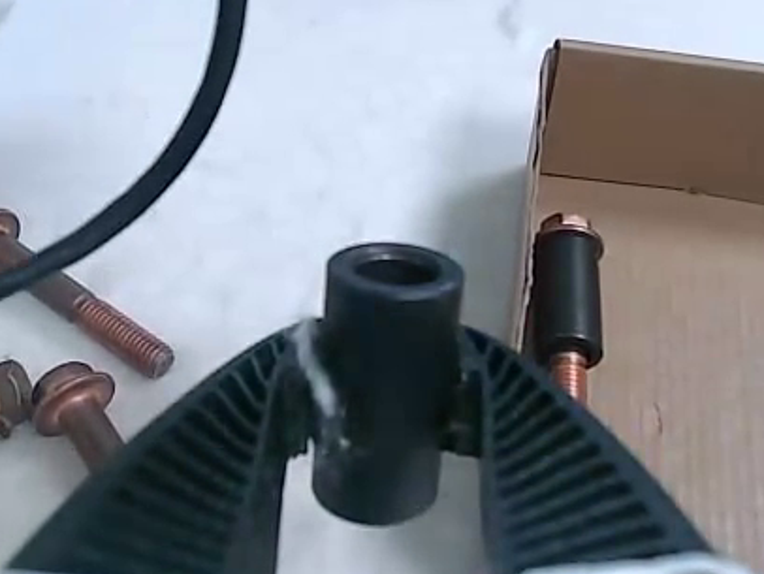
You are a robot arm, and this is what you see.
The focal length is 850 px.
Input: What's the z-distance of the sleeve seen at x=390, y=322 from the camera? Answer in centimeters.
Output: 11.6
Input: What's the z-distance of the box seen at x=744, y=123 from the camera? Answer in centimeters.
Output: 30.1
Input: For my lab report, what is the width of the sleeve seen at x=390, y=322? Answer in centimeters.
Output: 2.2
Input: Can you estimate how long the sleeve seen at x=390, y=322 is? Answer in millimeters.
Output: 42
